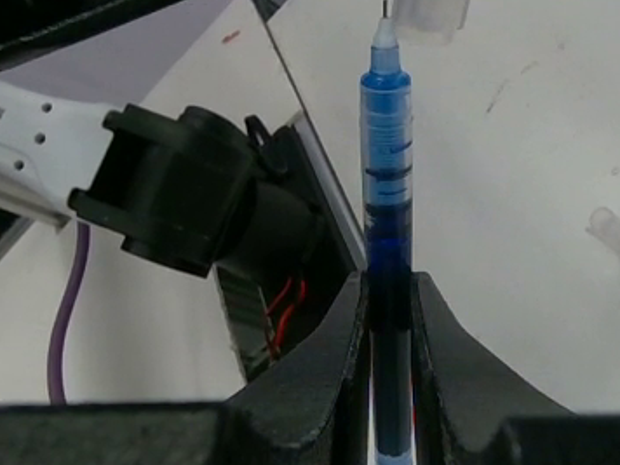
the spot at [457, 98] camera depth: 429 mm
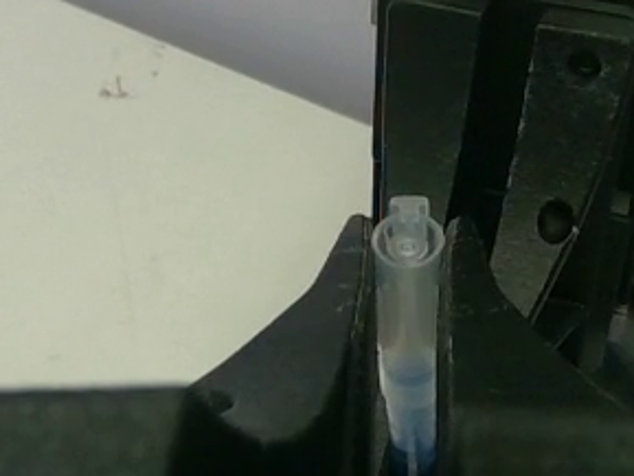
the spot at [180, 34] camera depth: 922 mm
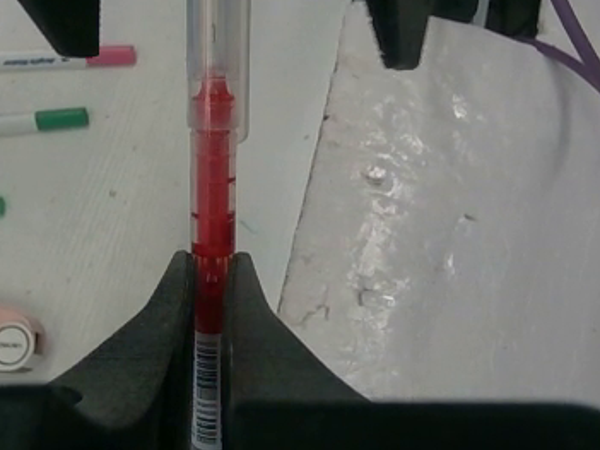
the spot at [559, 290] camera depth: 404 mm
